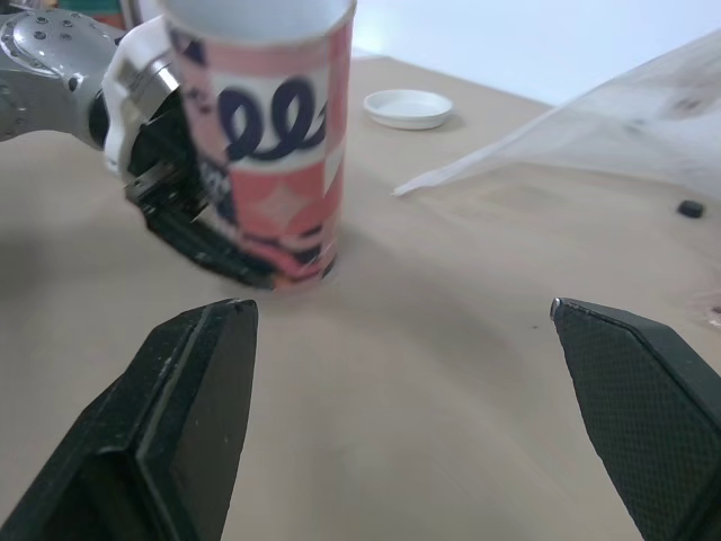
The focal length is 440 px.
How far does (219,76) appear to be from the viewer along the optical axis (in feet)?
0.525

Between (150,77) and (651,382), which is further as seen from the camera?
(150,77)

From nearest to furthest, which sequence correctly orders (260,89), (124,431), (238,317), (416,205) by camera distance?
(124,431), (238,317), (260,89), (416,205)

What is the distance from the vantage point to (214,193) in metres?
0.205

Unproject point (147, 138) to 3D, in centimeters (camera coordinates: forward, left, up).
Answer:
(22.4, 11.0, 6.7)

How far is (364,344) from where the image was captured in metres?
0.221

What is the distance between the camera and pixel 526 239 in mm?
310

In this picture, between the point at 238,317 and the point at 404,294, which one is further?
the point at 404,294

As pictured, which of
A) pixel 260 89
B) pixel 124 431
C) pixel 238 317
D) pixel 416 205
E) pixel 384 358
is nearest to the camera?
pixel 124 431

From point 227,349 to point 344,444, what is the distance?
109 millimetres

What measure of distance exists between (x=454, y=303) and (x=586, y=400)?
161 mm

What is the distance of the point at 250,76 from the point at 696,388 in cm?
15.6

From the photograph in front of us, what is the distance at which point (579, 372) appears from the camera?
0.091 m

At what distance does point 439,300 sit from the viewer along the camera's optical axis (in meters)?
0.251

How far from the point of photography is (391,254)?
0.288m

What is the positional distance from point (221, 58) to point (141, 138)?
0.096m

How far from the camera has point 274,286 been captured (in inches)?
9.61

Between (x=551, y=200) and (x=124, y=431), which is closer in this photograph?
(x=124, y=431)

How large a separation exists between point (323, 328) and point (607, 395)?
16.3cm

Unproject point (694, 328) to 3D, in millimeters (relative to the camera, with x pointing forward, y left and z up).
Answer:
(237, -179, -32)

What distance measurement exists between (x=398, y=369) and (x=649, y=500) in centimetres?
14.4

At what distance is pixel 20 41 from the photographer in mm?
236

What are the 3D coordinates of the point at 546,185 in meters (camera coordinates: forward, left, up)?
(0.379, -0.158, 0.073)
